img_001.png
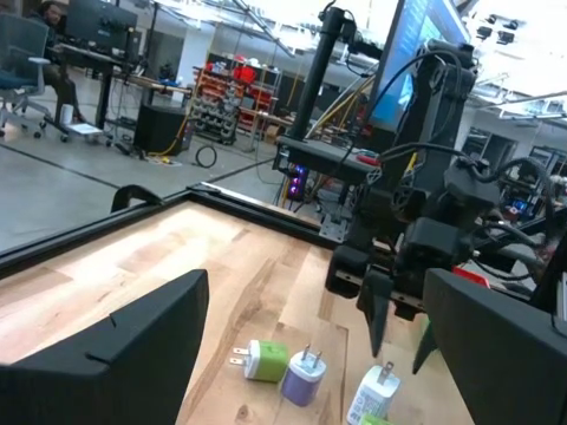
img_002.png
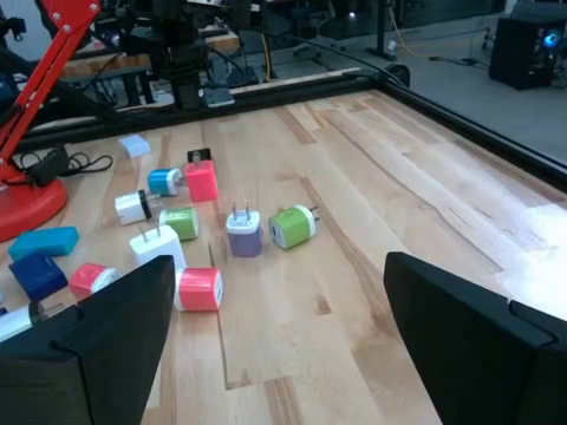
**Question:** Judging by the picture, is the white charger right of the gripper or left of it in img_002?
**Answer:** left

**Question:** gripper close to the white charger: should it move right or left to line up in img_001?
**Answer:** right

